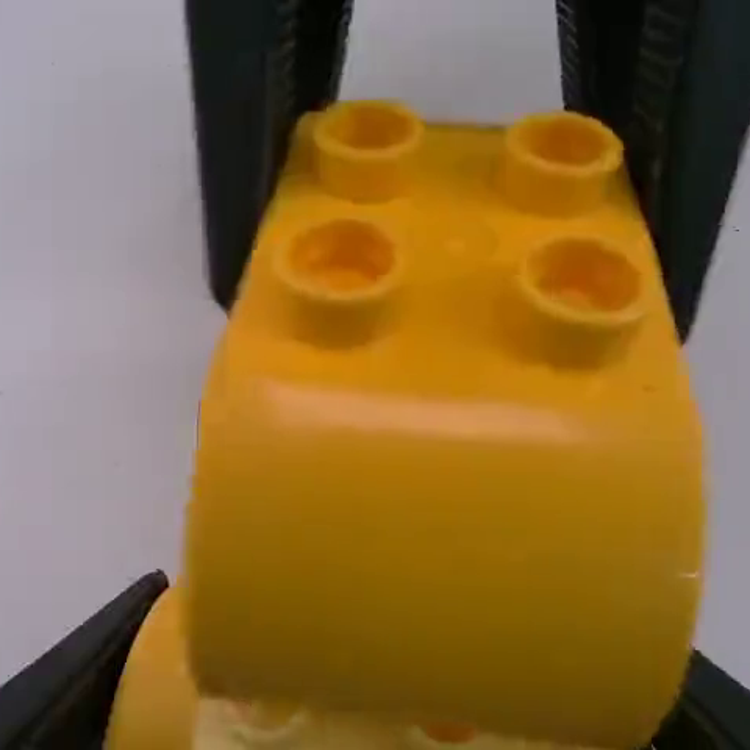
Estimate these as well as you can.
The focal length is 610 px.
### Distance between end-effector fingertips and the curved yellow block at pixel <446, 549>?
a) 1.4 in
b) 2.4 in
b

